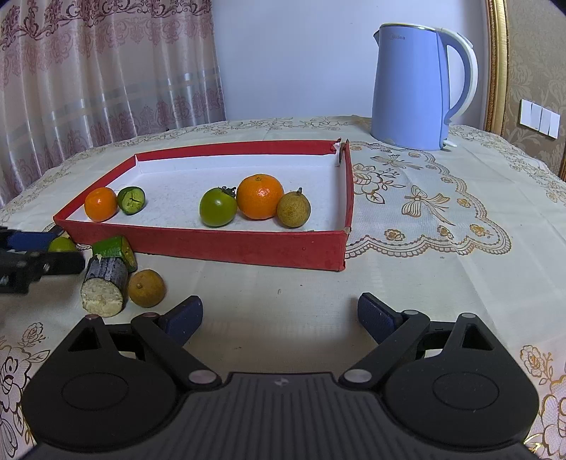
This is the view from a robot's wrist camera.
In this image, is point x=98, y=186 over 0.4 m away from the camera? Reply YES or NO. NO.
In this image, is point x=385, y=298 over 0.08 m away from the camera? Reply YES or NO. YES.
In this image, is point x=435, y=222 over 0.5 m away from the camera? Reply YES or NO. NO.
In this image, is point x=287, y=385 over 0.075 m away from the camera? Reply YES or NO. NO.
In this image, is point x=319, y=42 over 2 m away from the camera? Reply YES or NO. NO.
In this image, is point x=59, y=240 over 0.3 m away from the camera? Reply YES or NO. NO.
